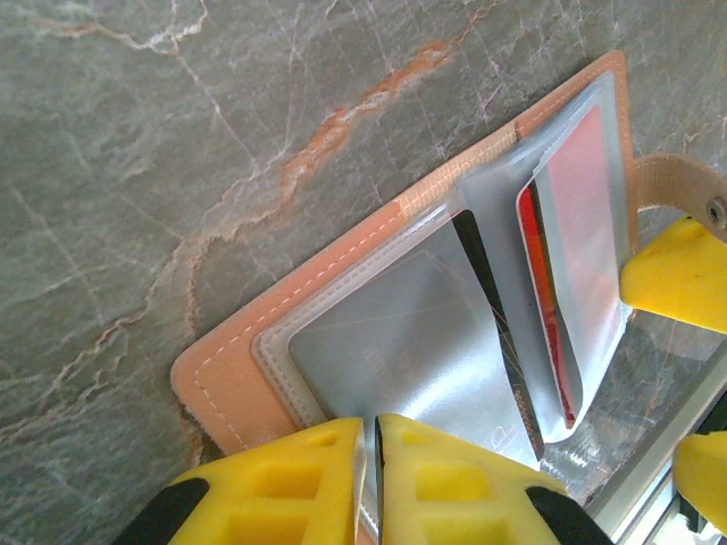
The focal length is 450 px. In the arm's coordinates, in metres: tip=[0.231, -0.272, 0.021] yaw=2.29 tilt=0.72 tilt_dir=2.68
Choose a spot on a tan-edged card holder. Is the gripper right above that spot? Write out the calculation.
Tan-edged card holder: pixel (232, 379)
Going straight down, the gripper lands at: (333, 417)
Gap right in the image ≈ -0.023 m
Gap up in the image ≈ 0.018 m
Image right, in the arm's axes = (cos(yaw), sin(yaw)) = (cos(2.29), sin(2.29)) = (-0.659, 0.752)
Image up, in the arm's axes = (-sin(yaw), cos(yaw)) = (-0.752, -0.659)
Move = gap right × image right + gap up × image up = -0.023 × (-0.659, 0.752) + 0.018 × (-0.752, -0.659) = (0.002, -0.029) m
New position = tip + move = (0.231, -0.272) + (0.002, -0.029) = (0.233, -0.301) m
Length of the move = √(0.002² + (-0.029)²) = 0.029 m
Lined up (within 0.02 m)? 0.029 ≥ 0.02, so no
